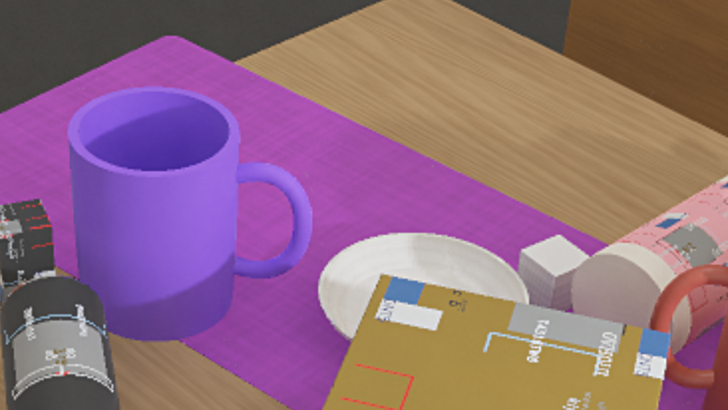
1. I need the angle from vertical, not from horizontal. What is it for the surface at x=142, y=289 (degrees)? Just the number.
2
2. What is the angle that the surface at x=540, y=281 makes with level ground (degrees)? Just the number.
89
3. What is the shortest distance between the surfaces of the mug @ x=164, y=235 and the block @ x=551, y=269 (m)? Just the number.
0.122
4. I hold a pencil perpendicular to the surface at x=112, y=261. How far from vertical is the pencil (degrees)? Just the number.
89
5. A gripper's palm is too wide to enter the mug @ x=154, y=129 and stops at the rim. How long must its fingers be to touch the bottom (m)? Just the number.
0.101
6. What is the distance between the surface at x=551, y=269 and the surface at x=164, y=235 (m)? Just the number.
0.215
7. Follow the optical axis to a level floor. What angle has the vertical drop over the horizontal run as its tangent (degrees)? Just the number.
34
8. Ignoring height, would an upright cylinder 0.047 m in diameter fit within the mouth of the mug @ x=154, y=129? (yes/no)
yes
